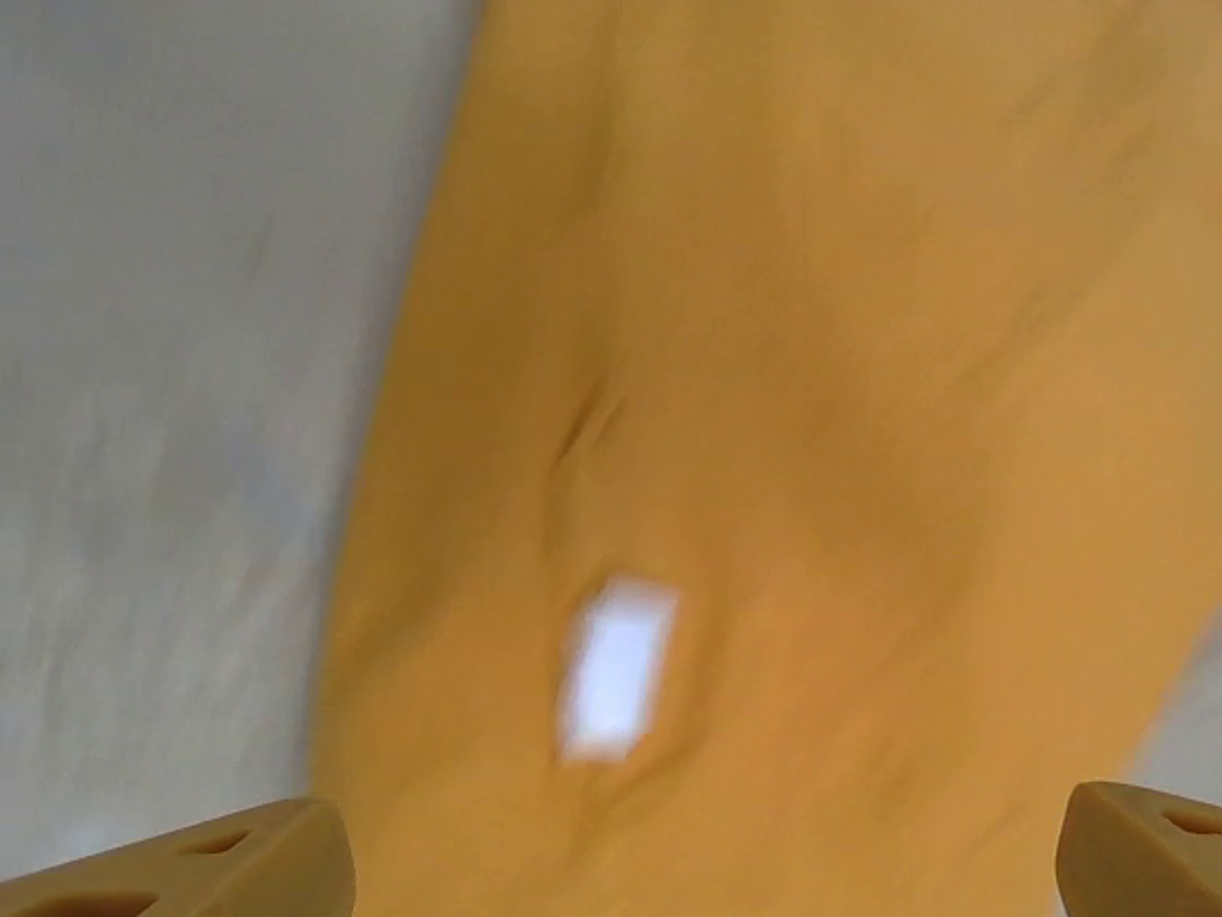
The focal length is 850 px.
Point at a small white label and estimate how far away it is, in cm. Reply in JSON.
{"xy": [616, 667], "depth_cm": 21.1}
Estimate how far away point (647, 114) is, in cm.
21.5
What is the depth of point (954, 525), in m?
0.248
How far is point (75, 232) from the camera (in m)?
0.171
